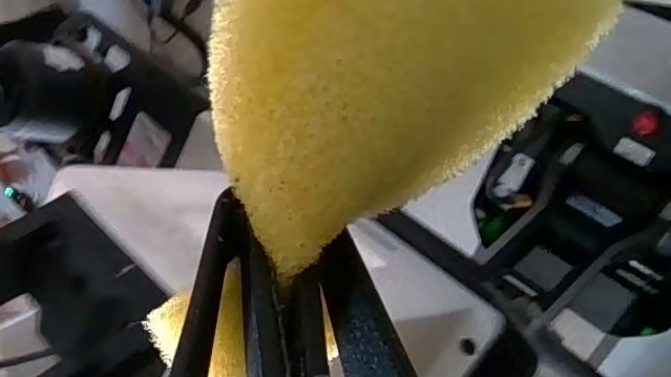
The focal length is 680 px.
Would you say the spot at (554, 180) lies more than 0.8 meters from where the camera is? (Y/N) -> Y
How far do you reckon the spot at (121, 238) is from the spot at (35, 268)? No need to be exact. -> The distance is about 0.04 meters.
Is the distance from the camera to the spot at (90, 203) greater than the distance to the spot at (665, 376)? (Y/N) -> N
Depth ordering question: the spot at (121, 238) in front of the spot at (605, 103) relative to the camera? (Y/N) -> Y
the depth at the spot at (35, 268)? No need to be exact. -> I'd estimate 0.28 meters.
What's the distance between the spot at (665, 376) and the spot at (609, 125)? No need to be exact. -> I get 0.36 meters.
